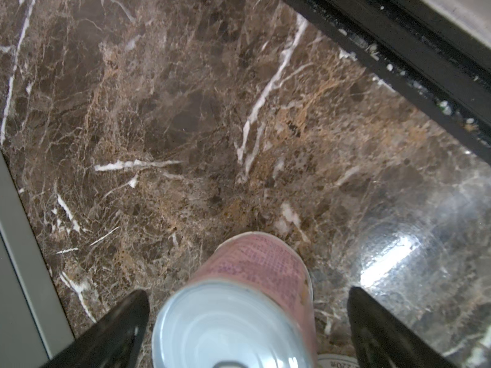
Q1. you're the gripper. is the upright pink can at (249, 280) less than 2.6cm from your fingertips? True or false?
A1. true

